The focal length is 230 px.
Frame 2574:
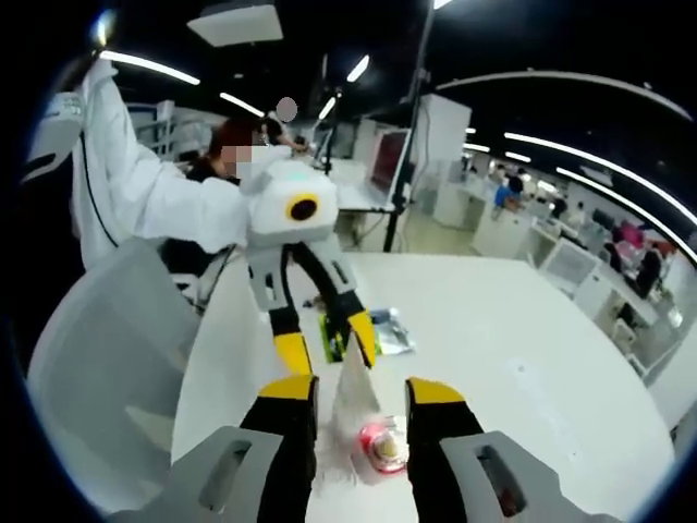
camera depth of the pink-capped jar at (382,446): 10.4 centimetres.
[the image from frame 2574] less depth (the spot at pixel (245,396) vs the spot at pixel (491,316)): The spot at pixel (245,396).
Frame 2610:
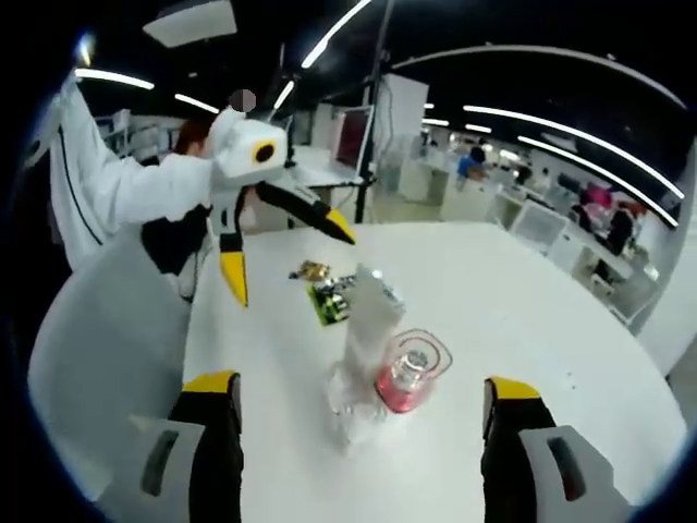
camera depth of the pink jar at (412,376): 13.0 centimetres.
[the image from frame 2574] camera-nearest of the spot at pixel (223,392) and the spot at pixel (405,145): The spot at pixel (223,392).
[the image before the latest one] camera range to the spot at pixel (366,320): 19.9 centimetres.
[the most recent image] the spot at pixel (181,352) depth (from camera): 27.2 centimetres.
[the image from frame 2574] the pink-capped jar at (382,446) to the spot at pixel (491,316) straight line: 50.2 centimetres.
